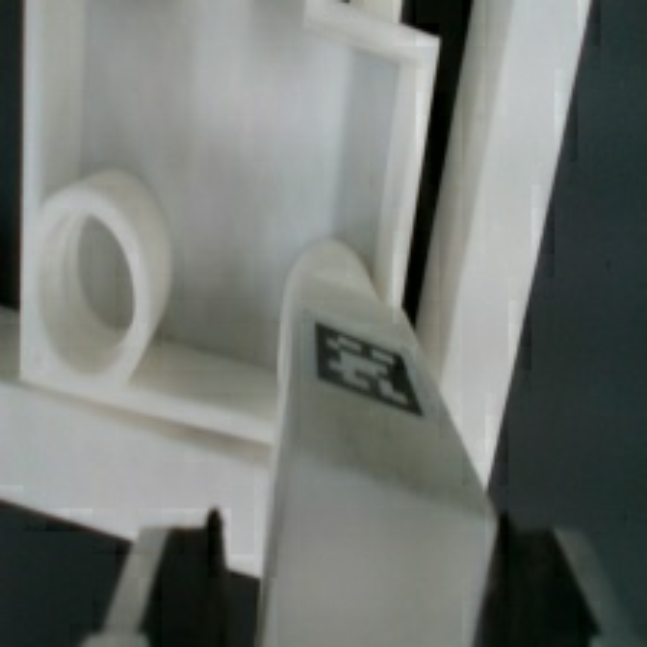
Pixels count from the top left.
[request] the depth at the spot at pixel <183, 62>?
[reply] Its depth is about 14.2 cm.
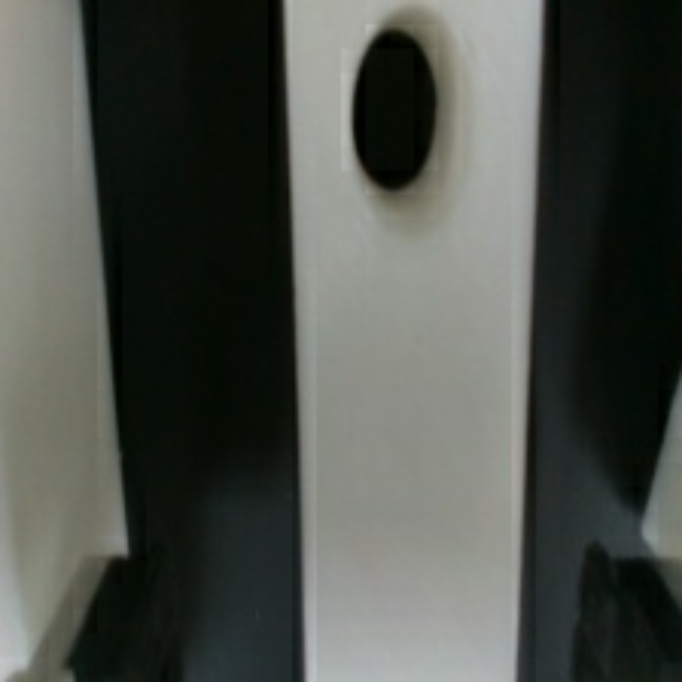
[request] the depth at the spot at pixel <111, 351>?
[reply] Its depth is about 9.4 cm.
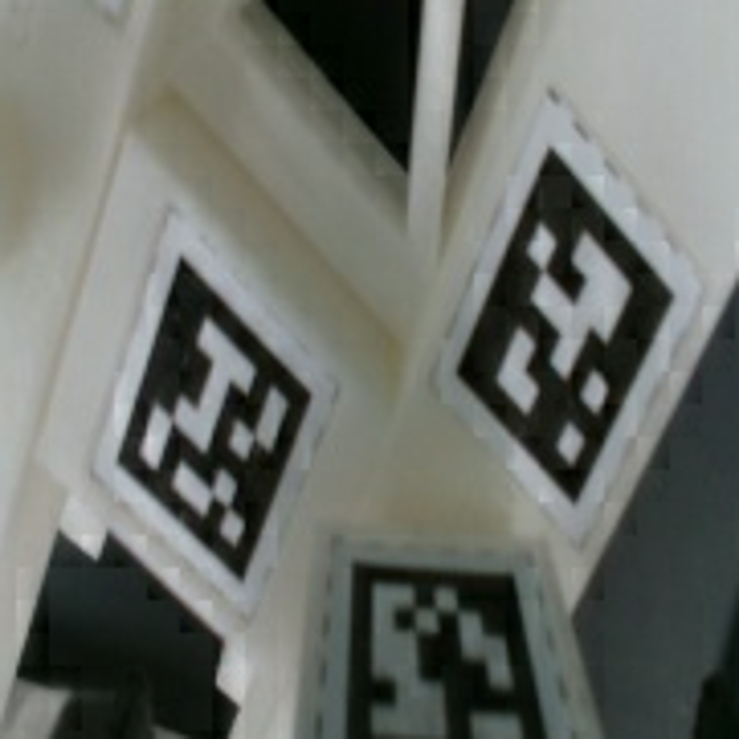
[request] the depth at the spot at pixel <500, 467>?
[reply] Its depth is about 9.7 cm.
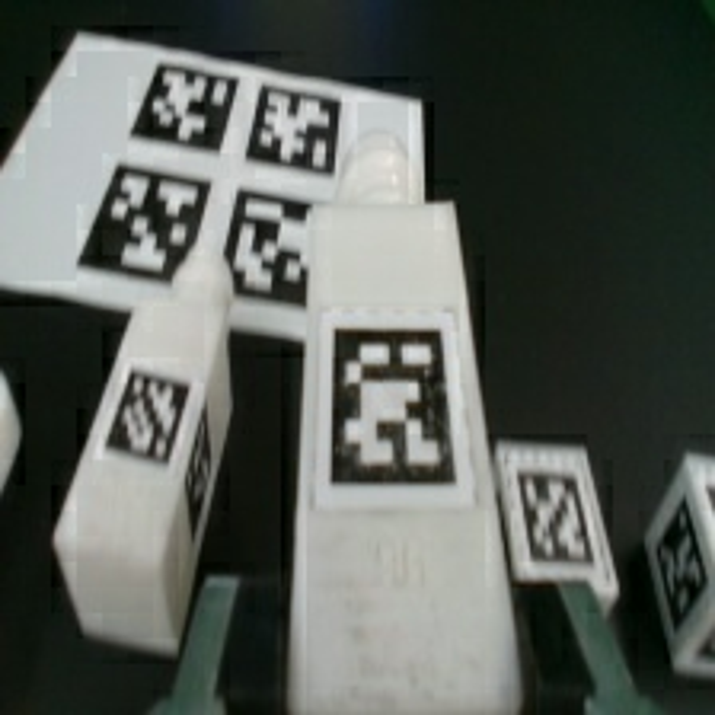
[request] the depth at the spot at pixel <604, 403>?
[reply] Its depth is about 22.1 cm.
